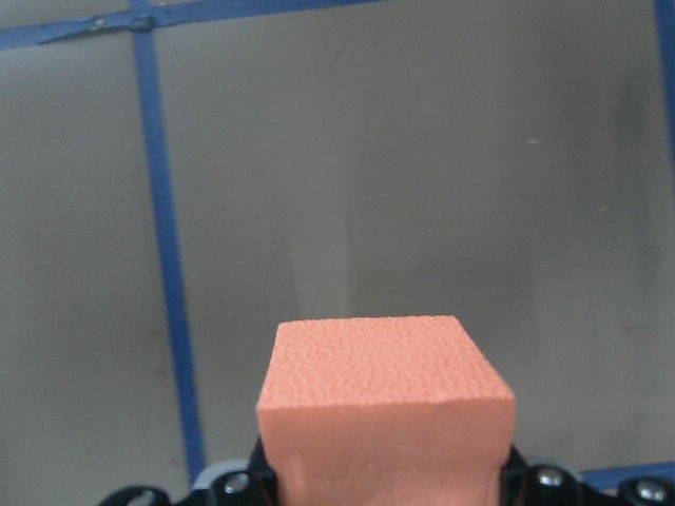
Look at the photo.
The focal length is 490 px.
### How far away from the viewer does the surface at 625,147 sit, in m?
around 0.225 m

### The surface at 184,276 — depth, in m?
around 0.230 m

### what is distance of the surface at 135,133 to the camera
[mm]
around 227 mm

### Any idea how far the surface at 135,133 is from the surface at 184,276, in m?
around 0.070 m

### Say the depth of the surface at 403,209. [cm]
around 22.8 cm

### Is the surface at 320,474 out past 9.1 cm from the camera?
yes

